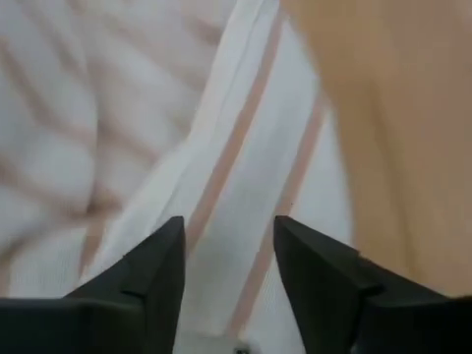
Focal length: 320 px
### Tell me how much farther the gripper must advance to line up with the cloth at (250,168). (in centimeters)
5.7

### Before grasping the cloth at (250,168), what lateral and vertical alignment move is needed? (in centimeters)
right: 1.5; up: 0.6

